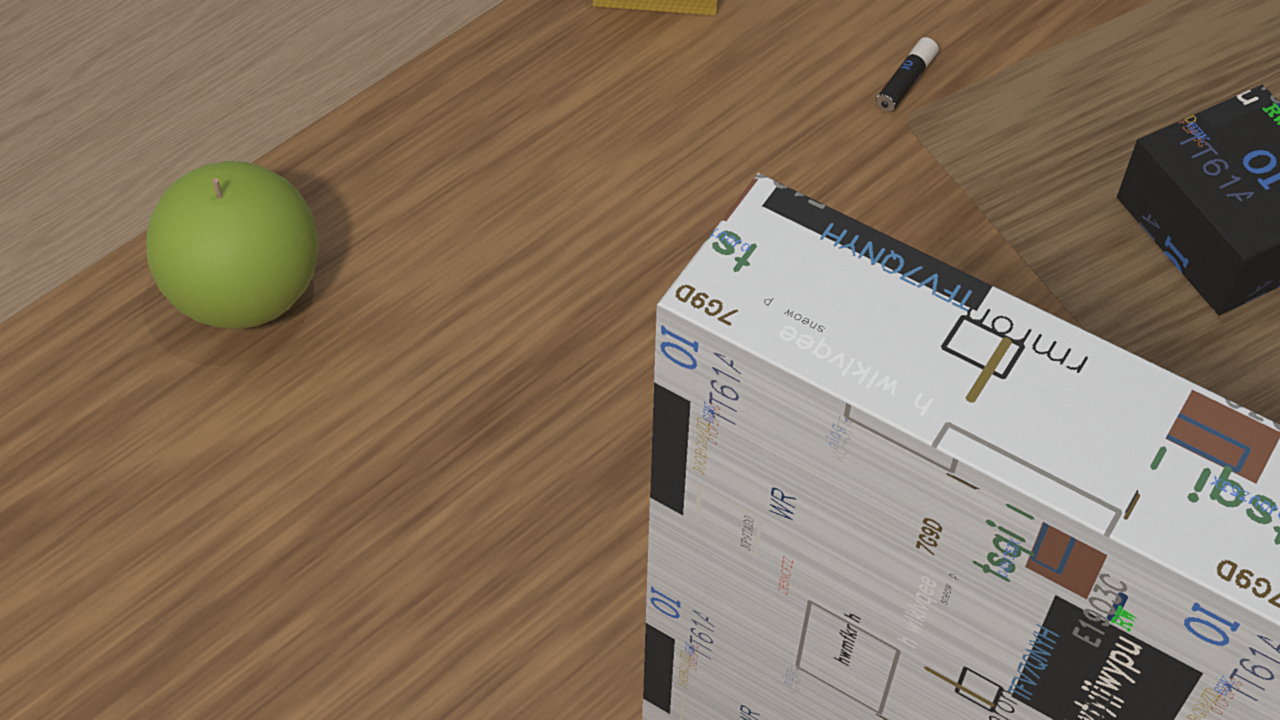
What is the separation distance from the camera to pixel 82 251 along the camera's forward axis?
1643 millimetres

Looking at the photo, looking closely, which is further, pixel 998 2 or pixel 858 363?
pixel 998 2

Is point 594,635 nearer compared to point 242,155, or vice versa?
point 594,635

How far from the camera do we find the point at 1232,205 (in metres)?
0.802

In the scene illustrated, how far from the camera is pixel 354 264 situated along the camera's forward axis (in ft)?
2.727

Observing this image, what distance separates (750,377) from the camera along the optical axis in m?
0.478

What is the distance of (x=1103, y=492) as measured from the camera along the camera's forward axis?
0.448m

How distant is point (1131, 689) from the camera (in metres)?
0.487

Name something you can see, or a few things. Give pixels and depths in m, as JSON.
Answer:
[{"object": "battery", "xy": [907, 74], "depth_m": 0.885}]

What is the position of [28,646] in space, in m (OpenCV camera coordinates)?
(-0.237, 0.111, 0.727)

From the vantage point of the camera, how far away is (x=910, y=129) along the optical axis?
879 mm

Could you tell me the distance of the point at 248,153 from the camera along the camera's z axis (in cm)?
170.7

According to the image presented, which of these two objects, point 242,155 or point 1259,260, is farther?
point 242,155

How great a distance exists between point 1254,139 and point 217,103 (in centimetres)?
113.9

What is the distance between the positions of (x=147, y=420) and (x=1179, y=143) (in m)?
0.459

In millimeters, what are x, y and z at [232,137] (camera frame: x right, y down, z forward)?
(-373, -203, 1717)

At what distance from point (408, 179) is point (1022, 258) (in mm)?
280

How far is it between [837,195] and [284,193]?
0.250m
